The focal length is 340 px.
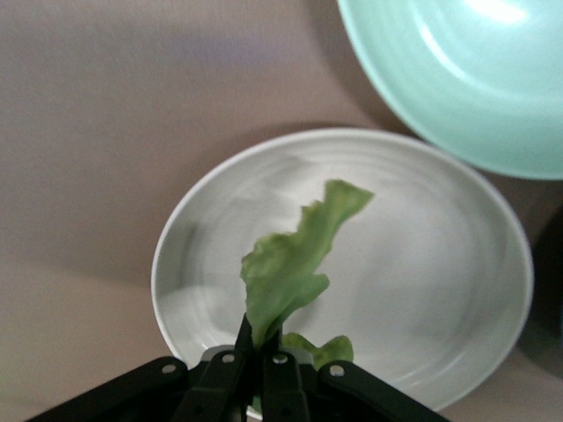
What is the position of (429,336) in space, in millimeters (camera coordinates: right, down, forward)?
(88, 74, 206)

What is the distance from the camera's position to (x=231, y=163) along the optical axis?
150 millimetres

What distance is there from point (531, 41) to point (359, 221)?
0.107 meters

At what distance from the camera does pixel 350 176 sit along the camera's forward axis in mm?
170

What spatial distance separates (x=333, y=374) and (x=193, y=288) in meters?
0.111

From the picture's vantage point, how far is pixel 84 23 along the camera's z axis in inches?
6.17

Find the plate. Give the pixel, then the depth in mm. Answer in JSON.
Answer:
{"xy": [440, 290], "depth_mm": 194}

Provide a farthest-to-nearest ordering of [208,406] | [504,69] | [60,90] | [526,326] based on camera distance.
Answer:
[526,326]
[60,90]
[504,69]
[208,406]

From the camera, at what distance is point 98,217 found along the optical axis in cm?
19.9

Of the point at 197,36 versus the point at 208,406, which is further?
the point at 197,36

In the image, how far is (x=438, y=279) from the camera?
19.1cm

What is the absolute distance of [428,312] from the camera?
0.201 meters

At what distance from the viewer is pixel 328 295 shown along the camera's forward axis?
203mm

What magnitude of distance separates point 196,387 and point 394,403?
0.057m

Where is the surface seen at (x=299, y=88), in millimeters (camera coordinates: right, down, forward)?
(7, -61, 163)

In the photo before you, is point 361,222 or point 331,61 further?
point 361,222

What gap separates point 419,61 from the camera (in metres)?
0.143

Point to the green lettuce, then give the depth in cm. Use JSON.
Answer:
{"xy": [296, 263], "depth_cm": 12.4}

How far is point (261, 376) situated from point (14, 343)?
230 mm
